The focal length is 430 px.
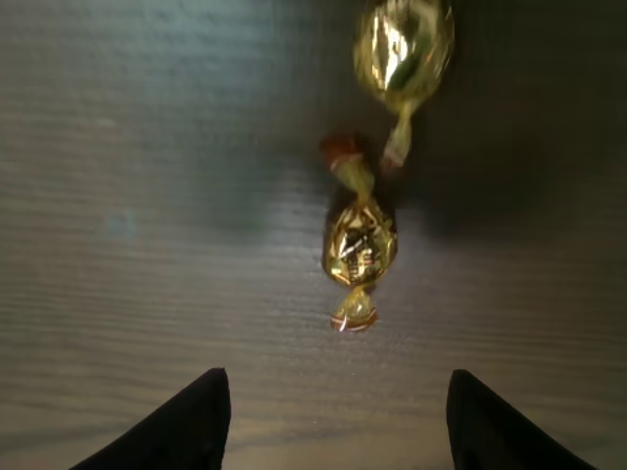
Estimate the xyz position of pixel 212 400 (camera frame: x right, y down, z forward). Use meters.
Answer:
(-0.020, 0.032, 0.084)

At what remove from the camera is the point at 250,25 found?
0.334ft

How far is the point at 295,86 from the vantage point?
108mm

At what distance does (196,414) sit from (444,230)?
3.34 inches

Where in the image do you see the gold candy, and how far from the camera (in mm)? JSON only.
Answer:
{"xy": [361, 248], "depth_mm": 114}

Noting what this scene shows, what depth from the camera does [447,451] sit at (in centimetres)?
18.0

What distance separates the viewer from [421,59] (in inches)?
3.55

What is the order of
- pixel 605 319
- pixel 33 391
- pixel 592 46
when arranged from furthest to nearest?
pixel 33 391 > pixel 605 319 > pixel 592 46

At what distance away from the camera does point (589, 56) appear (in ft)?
0.329

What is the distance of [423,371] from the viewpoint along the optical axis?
156 mm

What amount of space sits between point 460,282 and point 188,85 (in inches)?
3.87

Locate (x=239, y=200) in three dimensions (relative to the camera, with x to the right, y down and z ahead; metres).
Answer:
(-0.021, -0.010, 0.124)

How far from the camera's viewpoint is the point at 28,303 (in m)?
0.149

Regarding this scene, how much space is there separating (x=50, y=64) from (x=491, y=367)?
16.5 cm

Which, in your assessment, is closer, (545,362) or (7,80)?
(7,80)

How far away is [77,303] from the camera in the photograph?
148 millimetres

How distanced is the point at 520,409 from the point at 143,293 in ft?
0.489

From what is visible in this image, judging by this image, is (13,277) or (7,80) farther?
(13,277)
